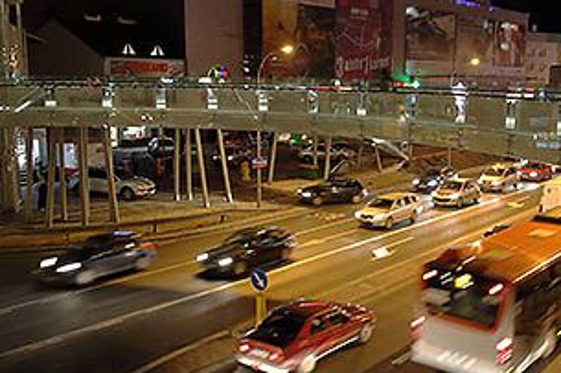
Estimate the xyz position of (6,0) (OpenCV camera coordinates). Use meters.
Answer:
(-11.46, -7.85, 29.92)

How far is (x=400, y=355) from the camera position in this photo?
14403 millimetres

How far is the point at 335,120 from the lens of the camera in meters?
19.2

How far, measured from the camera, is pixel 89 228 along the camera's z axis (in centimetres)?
2523

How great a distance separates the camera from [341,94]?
752 inches

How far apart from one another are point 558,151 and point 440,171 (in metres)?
27.7

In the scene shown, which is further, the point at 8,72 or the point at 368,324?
the point at 8,72

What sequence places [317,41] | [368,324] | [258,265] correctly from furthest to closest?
1. [317,41]
2. [258,265]
3. [368,324]

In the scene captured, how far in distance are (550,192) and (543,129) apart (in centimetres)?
980

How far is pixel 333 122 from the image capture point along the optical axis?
1932cm

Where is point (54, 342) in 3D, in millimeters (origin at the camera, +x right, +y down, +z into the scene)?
(-4954, 3463, 15553)

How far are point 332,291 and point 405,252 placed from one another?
5.26m

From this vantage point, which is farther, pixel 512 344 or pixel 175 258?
pixel 175 258

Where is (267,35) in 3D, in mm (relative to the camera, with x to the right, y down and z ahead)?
(-931, -12141, 54619)

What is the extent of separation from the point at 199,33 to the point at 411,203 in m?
28.6

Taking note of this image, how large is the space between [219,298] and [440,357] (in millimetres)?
7191

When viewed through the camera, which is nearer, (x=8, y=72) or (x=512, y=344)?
(x=512, y=344)

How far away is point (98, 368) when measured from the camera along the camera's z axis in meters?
14.1

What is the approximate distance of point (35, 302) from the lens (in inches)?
724

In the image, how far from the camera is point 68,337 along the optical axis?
15.9 meters

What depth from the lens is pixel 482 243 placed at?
571 inches

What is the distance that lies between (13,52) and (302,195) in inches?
567

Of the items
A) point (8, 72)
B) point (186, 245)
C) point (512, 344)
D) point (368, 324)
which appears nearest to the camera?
point (512, 344)
